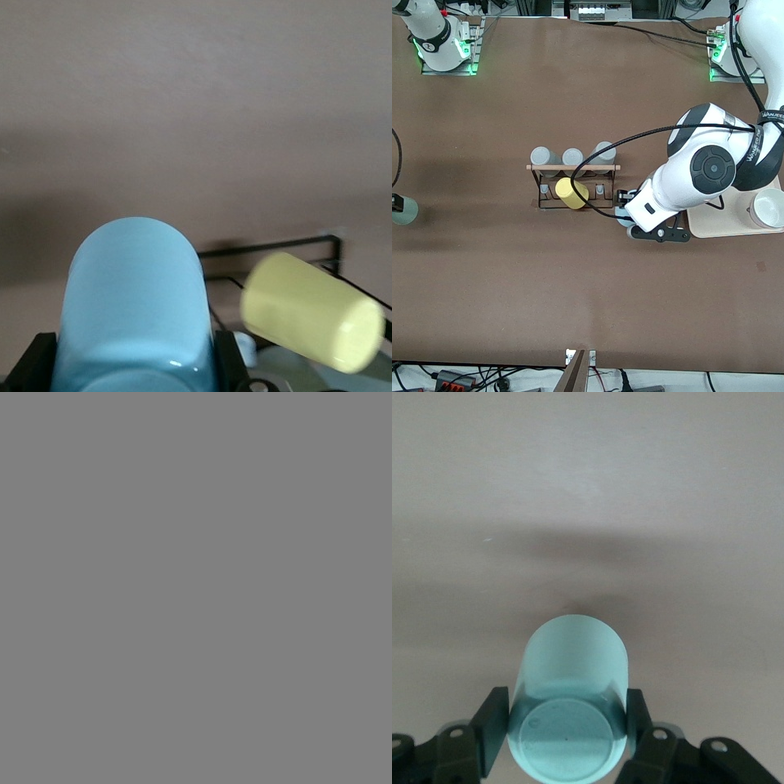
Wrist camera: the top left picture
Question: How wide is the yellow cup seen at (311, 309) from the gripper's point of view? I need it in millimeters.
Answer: about 64 mm

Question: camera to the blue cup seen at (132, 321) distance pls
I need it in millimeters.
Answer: about 125 mm

